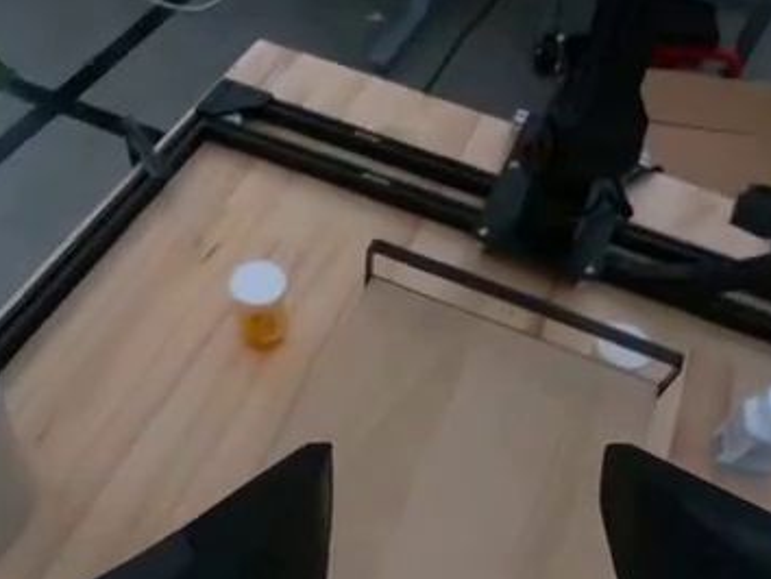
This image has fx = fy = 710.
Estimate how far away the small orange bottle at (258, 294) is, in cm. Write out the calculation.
Real size: about 7.2 cm
Edges: (258, 262), (258, 347)
Apparent size = 347 - 262 = 85 px
Depth = focal length * real size / apparent size = 710 * 7.2 / 85 = 60.1 cm
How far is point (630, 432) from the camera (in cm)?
42.1
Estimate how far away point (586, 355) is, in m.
0.448
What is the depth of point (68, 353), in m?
0.576
